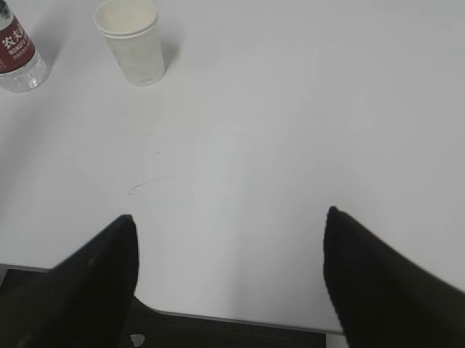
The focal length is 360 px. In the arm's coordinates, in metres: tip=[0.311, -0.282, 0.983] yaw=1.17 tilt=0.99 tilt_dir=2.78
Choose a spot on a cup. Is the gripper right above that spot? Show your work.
Cup: at (126, 22)
Going straight down, the gripper lands at: (242, 329)
Error right in the image: about -0.132 m
Error up in the image: about 0.344 m
Image right, in the arm's axes = (cos(yaw), sin(yaw)) = (cos(1.17), sin(1.17)) = (0.390, 0.921)
Image up, in the arm's axes = (-sin(yaw), cos(yaw)) = (-0.921, 0.390)
Move = error right * image right + error up * image up = -0.132 * (0.390, 0.921) + 0.344 * (-0.921, 0.390) = (-0.368, 0.013) m
Target = tip + move = (0.311, -0.282) + (-0.368, 0.013) = (-0.057, -0.269) m
Length of the move = sqrt((-0.368)^2 + 0.013^2) = 0.368 m
Lined up (within 0.02 m)? 0.368 >= 0.02, so no
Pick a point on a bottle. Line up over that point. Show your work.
Bottle: at (23, 68)
Going straight down, the gripper lands at: (242, 329)
Error right in the image: about -0.265 m
Error up in the image: about 0.303 m
Image right, in the arm's axes = (cos(yaw), sin(yaw)) = (cos(1.17), sin(1.17)) = (0.390, 0.921)
Image up, in the arm's axes = (-sin(yaw), cos(yaw)) = (-0.921, 0.390)
Move = error right * image right + error up * image up = -0.265 * (0.390, 0.921) + 0.303 * (-0.921, 0.390) = (-0.382, -0.126) m
Target = tip + move = (0.311, -0.282) + (-0.382, -0.126) = (-0.071, -0.408) m
Length of the move = sqrt((-0.382)^2 + (-0.126)^2) = 0.402 m
Lined up already (within 0.02 m)? 0.402 >= 0.02, so no
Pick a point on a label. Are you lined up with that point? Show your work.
Label: at (17, 46)
Going straight down, the gripper lands at: (242, 329)
Error right in the image: about -0.261 m
Error up in the image: about 0.310 m
Image right, in the arm's axes = (cos(yaw), sin(yaw)) = (cos(1.17), sin(1.17)) = (0.390, 0.921)
Image up, in the arm's axes = (-sin(yaw), cos(yaw)) = (-0.921, 0.390)
Move = error right * image right + error up * image up = -0.261 * (0.390, 0.921) + 0.310 * (-0.921, 0.390) = (-0.387, -0.119) m
Target = tip + move = (0.311, -0.282) + (-0.387, -0.119) = (-0.076, -0.401) m
Length of the move = sqrt((-0.387)^2 + (-0.119)^2) = 0.405 m
Lined up (within 0.02 m)? 0.405 >= 0.02, so no
